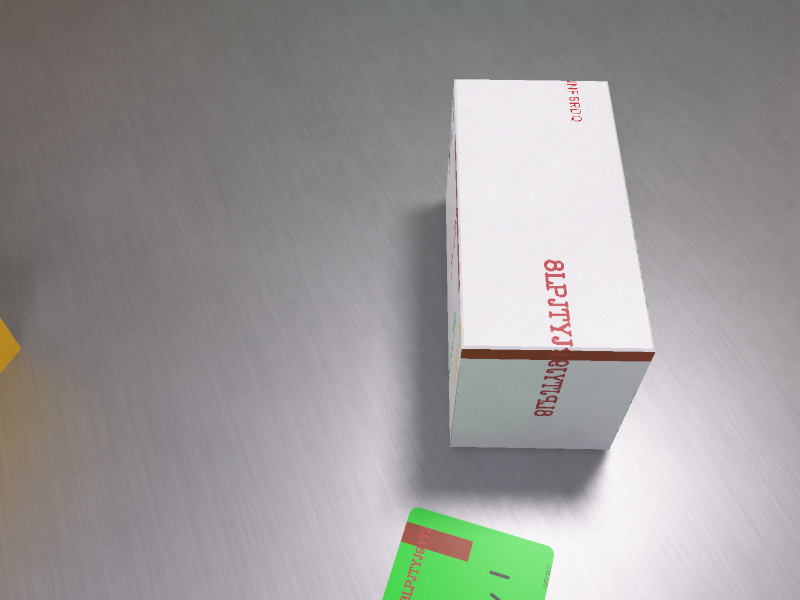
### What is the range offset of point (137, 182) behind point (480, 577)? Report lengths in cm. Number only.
10.7

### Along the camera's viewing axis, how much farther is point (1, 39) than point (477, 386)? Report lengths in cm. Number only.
17.7

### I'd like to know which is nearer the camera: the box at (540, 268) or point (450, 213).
box at (540, 268)

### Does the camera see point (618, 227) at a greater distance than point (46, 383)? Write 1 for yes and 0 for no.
0

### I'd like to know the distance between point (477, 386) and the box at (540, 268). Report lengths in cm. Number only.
4.5

